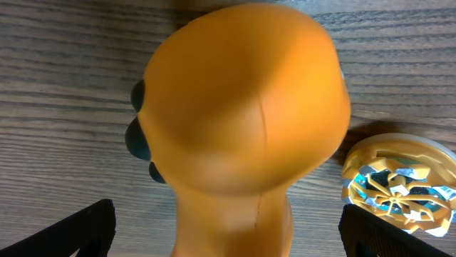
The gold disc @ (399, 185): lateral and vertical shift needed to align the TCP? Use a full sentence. The planar move that aligns the end effector with the gold disc @ (399, 185) is 3.1 inches to the right and 0.1 inches up.
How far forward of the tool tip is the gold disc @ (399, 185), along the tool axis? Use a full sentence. Moving straight along its axis, the tool tip reaches the level of the gold disc @ (399, 185) after 0.5 inches.
